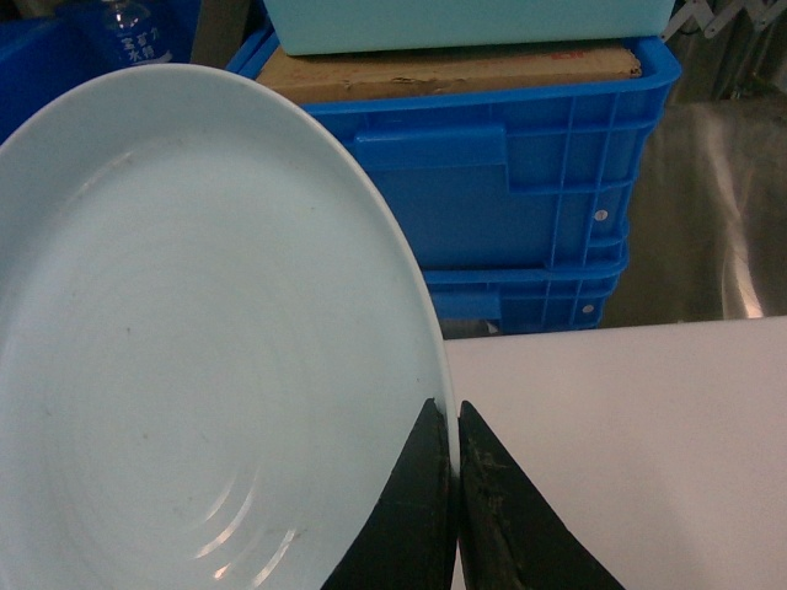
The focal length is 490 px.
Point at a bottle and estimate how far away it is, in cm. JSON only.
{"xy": [138, 42], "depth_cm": 58.1}
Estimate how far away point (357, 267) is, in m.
0.112
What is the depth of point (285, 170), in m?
0.119
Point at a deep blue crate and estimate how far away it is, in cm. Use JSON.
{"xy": [501, 178], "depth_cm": 36.2}
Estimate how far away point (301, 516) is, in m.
0.117
